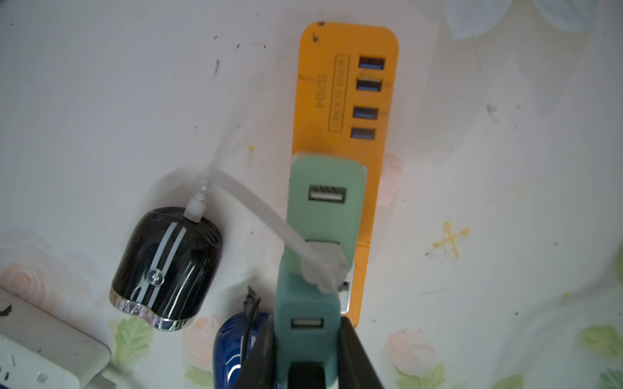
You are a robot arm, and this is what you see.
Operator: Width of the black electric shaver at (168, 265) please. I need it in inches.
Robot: approx. 2.3 inches
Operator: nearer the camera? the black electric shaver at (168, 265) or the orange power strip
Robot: the orange power strip
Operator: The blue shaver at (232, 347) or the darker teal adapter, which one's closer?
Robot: the darker teal adapter
